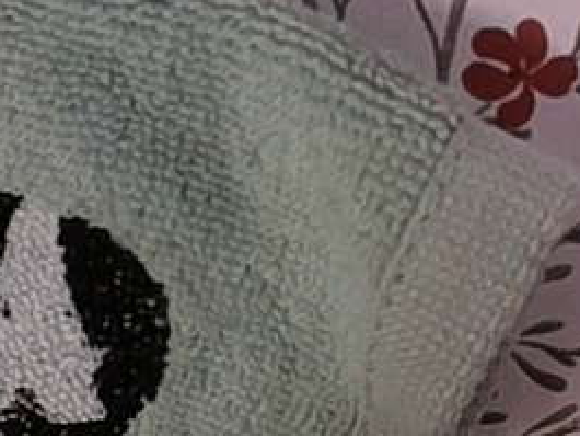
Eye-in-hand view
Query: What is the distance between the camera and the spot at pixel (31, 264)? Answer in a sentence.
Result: From where the picture was taken, the spot at pixel (31, 264) is about 10.1cm away.
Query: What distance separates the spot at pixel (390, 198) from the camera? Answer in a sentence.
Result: The spot at pixel (390, 198) has a depth from the camera of 8.3cm.
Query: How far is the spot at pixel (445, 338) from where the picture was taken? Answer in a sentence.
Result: The camera sees the spot at pixel (445, 338) at a depth of 8.4cm.
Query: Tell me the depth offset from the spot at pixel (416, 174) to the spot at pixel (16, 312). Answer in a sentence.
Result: Behind the spot at pixel (416, 174), at a greater camera distance, sits the spot at pixel (16, 312), by 2.2cm.
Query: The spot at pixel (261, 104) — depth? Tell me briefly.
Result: The spot at pixel (261, 104) sits 8.6cm from the camera.
